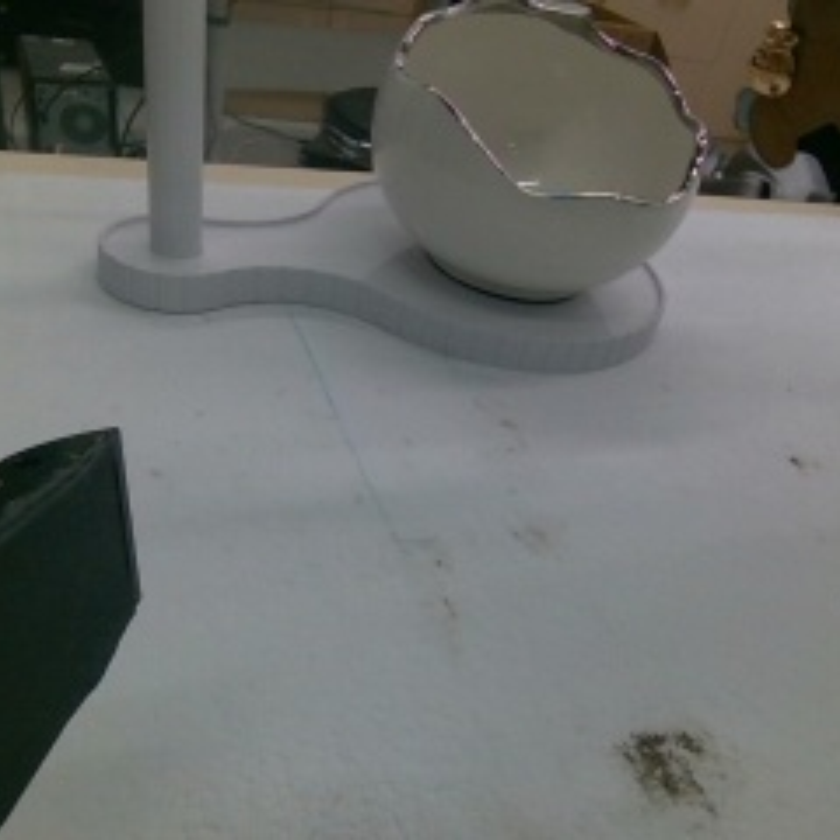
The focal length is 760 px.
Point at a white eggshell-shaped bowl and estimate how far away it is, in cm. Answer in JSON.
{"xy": [540, 141], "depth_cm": 36.2}
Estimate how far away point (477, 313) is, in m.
0.304
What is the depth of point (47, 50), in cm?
155.1
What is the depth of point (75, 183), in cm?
36.1
